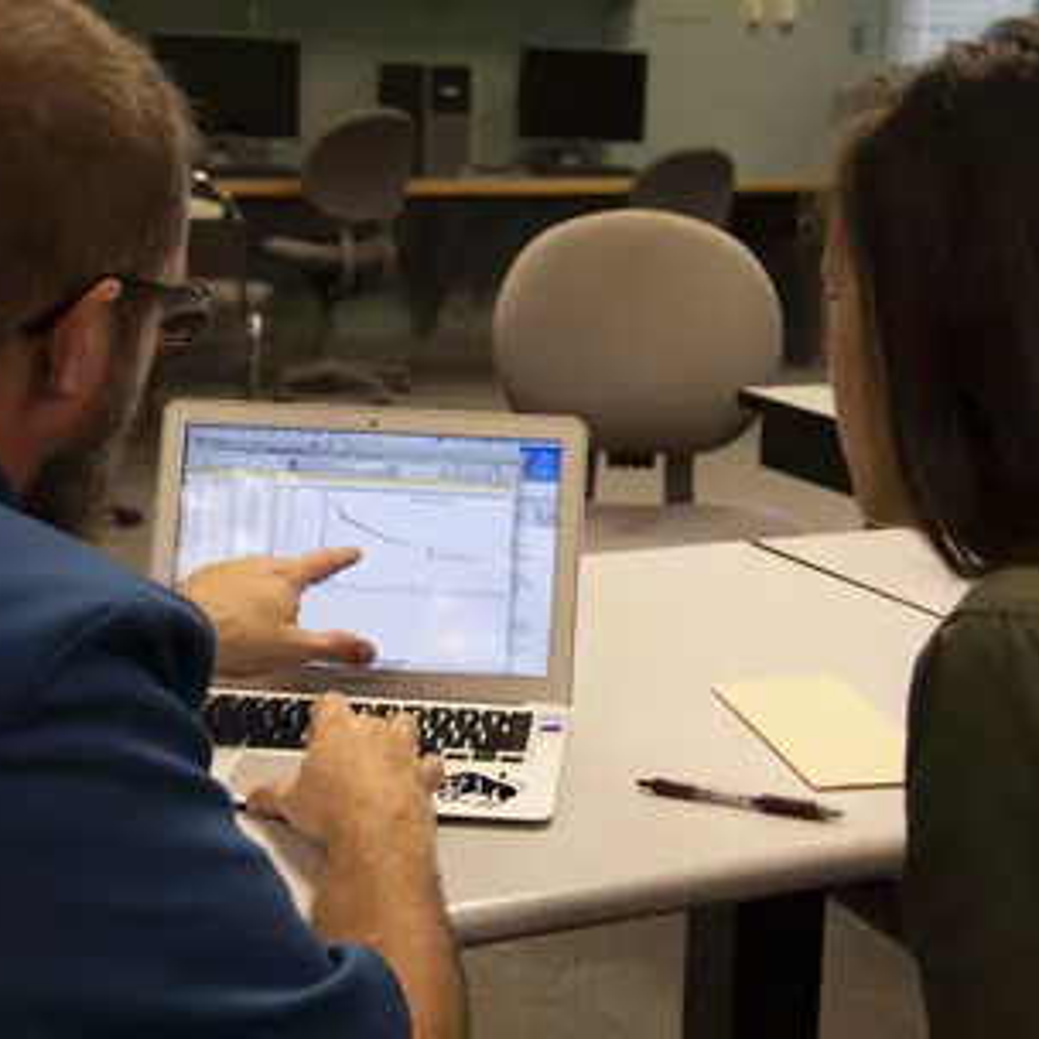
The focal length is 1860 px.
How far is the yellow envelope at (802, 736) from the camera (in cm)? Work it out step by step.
Edges: (714, 687), (903, 783)
Real size across the view ≈ 17.3 cm
Size in pixels = √((903 - 714)² + (783 - 687)²) = 212 px
Distance from the camera = focal length × real size / size in pixels = 1860 × 17.3 / 212 = 151.8 cm
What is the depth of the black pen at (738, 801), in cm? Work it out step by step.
Edges: (636, 781), (840, 815)
Real size across the view ≈ 15.1 cm
Size in pixels = √((840 - 636)² + (815 - 781)²) = 207 px
Distance from the camera = focal length × real size / size in pixels = 1860 × 15.1 / 207 = 135.7 cm
